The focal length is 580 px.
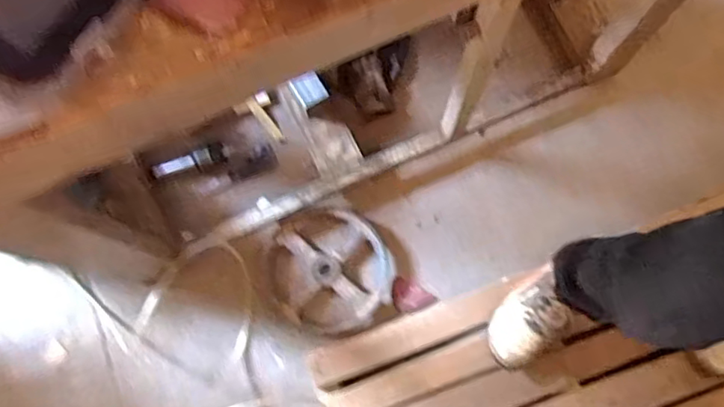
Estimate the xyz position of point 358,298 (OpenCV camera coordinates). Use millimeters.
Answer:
(-7, 200, 1225)

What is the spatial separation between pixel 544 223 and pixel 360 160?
1.447 feet

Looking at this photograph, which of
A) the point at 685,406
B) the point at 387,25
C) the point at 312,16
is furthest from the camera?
the point at 685,406

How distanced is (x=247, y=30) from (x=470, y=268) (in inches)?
33.67

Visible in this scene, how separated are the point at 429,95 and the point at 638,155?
1.590ft

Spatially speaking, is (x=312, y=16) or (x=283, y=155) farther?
(x=283, y=155)

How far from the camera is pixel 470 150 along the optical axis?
128.8 cm

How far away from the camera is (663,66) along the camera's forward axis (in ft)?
4.247

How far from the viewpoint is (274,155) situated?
1.313m

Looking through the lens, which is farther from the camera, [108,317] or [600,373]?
[108,317]

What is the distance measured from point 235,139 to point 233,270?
0.940 feet

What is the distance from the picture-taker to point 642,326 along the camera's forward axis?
2.218 ft

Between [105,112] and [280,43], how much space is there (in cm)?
18.8

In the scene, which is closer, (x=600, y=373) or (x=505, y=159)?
(x=600, y=373)

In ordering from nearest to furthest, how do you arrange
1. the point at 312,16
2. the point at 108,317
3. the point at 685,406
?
1. the point at 312,16
2. the point at 685,406
3. the point at 108,317

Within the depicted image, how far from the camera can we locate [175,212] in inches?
48.69

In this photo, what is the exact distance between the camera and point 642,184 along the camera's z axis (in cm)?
130.4

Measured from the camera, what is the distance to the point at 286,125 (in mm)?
1300

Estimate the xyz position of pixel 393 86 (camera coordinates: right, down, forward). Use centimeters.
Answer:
(7.0, -25.9, 129.0)

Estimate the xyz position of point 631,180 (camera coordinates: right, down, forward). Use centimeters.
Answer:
(60.3, -5.1, 130.4)

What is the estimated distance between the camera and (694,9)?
1.298 m

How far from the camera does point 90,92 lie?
1.838 feet

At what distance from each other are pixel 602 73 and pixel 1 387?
1.459 metres
